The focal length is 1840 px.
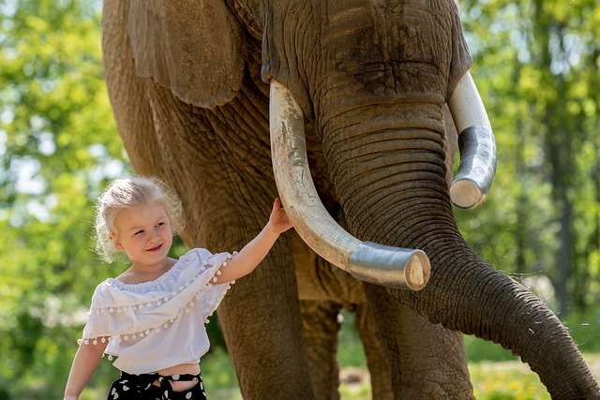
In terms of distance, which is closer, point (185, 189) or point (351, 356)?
point (185, 189)

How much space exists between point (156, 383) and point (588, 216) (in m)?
46.9

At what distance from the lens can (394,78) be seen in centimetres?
663

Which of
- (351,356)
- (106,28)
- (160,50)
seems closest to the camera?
(160,50)

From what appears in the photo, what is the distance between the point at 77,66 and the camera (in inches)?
1207

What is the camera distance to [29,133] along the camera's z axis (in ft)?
108

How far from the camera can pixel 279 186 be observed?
22.8 ft

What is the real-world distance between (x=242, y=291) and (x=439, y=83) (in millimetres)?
2326

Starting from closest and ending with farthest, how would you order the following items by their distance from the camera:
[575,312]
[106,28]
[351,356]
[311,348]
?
[106,28] → [311,348] → [351,356] → [575,312]

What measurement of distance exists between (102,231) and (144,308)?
0.39 m

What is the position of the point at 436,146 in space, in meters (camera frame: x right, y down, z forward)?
(0.50, -0.20, 6.72)

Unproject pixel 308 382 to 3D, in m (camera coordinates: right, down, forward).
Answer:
(0.04, 0.87, 8.72)

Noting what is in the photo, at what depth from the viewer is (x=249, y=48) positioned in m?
8.24

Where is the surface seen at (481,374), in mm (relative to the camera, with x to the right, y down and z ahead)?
(1670, 1605, 16933)

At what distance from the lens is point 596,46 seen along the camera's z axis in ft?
126

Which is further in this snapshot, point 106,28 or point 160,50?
point 106,28

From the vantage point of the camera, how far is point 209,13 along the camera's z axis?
807cm

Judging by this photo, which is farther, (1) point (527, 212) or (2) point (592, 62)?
(1) point (527, 212)

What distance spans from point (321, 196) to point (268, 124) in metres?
0.60

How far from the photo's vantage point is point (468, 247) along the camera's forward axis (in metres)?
6.39

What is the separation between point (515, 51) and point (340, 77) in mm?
35386

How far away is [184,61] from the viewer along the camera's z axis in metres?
8.30

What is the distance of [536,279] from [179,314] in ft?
6.46
